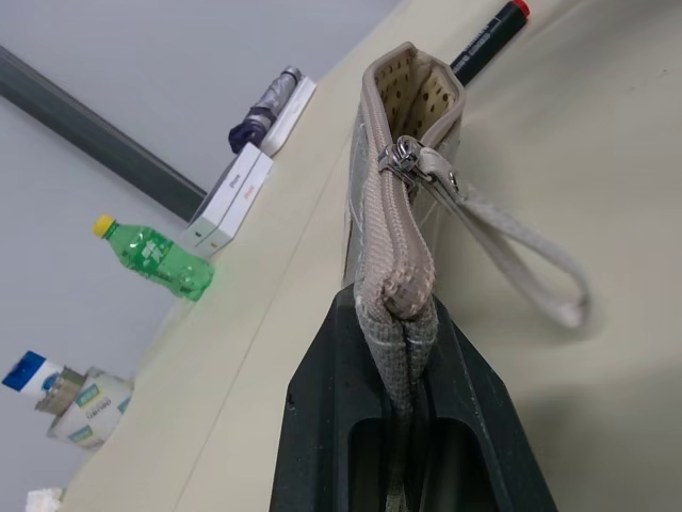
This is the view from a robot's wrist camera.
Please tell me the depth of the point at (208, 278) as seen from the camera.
Close to 53.3 cm.
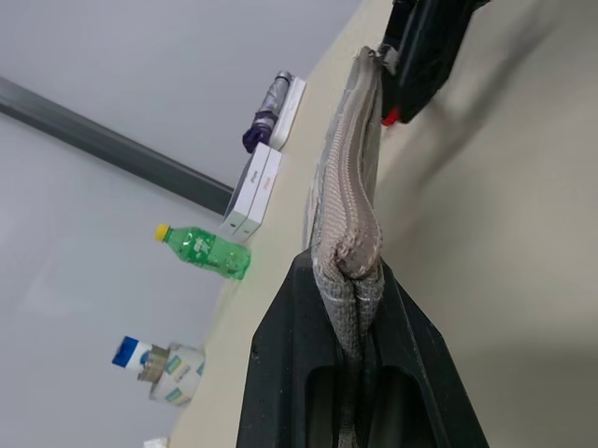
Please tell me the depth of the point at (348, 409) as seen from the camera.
Close to 6.6 cm.
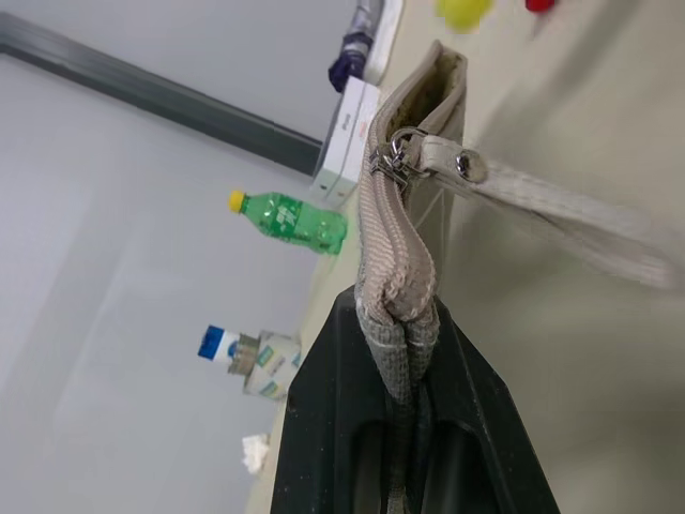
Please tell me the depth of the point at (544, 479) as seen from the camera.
Close to 5.6 cm.
